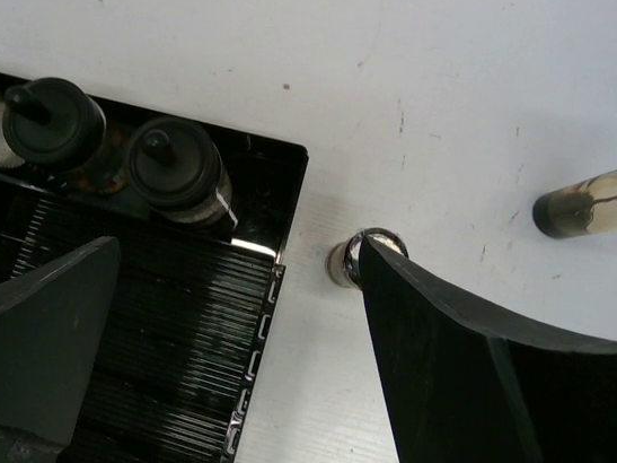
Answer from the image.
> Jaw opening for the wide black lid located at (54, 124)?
Around 6.5 cm
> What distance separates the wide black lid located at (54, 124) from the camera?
Around 29.2 cm
